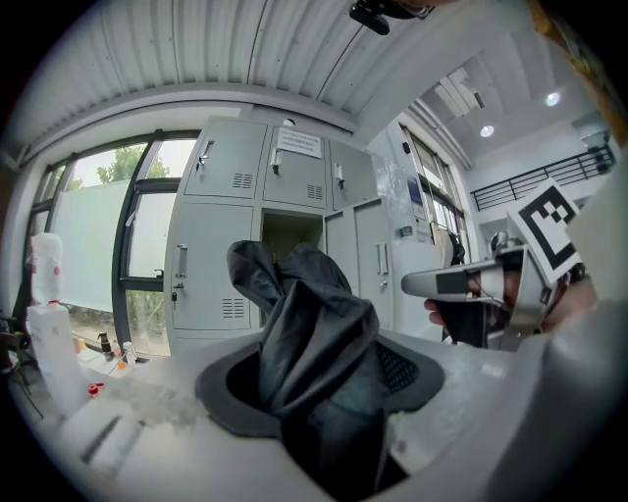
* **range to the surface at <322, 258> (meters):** 0.127
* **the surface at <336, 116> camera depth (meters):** 1.190
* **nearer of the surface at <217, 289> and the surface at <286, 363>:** surface at <286, 363>
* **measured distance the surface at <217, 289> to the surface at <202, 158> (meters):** 0.493
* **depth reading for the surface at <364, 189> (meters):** 0.703
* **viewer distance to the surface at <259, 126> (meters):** 0.533
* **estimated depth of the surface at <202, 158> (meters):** 0.425
